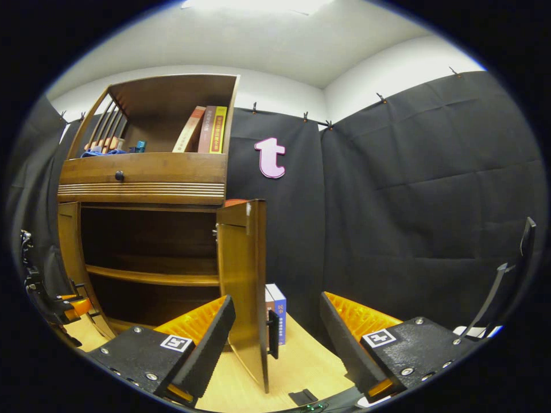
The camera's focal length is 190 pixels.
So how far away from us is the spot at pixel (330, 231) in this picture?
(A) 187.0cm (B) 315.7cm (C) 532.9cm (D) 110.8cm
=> D
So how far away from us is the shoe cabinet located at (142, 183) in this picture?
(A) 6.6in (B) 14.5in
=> B
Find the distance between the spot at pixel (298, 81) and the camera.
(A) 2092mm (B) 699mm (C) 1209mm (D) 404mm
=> A
